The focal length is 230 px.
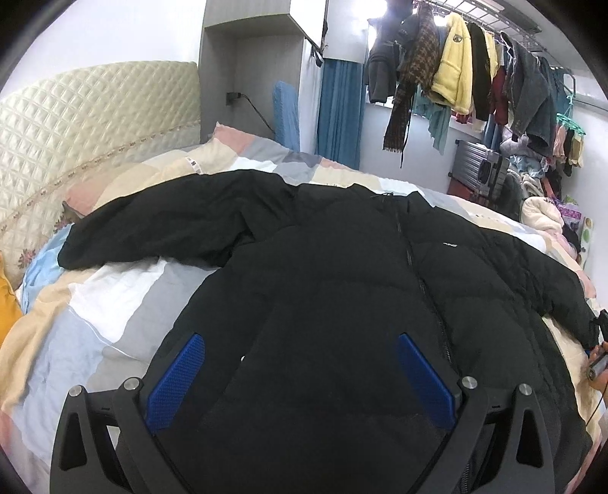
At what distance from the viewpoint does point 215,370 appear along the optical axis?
0.181 metres

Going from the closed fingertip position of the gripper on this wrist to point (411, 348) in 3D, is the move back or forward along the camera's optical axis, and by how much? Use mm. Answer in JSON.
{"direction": "back", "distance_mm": 39}

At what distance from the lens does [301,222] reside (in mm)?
387

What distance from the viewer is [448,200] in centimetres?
72.2

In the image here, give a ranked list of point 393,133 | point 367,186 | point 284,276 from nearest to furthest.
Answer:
point 284,276
point 367,186
point 393,133

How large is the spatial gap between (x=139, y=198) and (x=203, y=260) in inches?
7.84

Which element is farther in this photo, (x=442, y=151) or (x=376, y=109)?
(x=376, y=109)

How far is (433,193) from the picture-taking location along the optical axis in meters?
0.758

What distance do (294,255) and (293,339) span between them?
13.5cm

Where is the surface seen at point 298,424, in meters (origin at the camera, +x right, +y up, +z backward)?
(-0.002, -0.118, -0.144)

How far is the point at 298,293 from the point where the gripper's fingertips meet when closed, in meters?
0.135

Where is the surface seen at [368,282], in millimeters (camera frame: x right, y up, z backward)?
(83, -22, -279)

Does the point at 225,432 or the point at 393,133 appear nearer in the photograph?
the point at 225,432

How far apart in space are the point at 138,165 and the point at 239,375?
66.7 centimetres

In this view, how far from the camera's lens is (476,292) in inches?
10.96

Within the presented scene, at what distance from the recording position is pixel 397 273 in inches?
11.93

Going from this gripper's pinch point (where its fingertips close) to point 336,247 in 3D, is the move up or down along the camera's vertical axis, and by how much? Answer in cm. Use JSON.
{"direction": "up", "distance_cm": 6.0}

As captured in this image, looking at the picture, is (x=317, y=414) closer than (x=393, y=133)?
Yes

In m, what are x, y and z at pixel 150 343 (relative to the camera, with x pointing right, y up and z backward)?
(-0.174, -0.090, -0.220)

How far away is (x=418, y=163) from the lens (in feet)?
6.390

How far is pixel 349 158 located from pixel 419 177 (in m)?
0.761

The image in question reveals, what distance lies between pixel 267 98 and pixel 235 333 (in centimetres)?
143.6

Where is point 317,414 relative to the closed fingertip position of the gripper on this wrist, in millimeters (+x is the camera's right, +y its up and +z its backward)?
(13, -79, -21)

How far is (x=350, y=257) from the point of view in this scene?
319 mm

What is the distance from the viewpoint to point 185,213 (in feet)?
1.162

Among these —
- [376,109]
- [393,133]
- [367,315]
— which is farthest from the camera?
[376,109]

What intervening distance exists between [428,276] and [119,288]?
0.472 m
